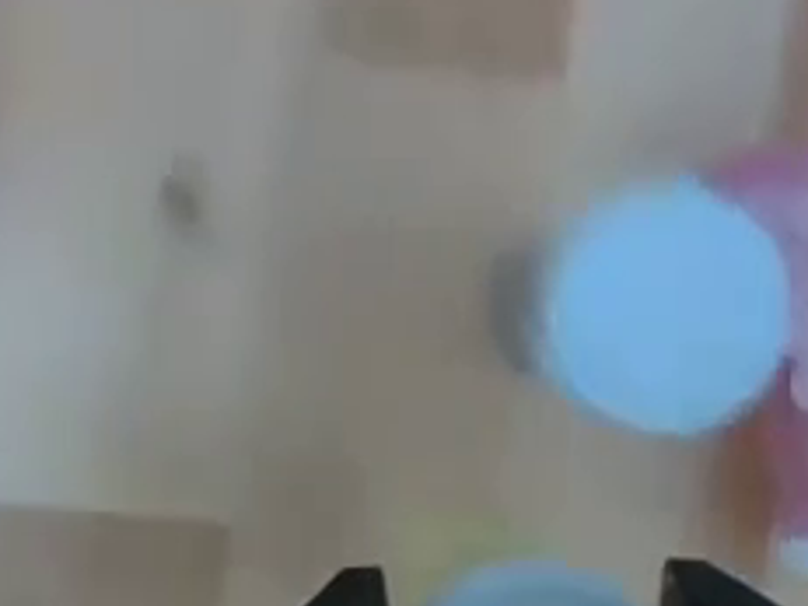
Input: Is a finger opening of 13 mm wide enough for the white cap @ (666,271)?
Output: No.
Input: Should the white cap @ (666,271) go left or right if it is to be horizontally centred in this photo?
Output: left
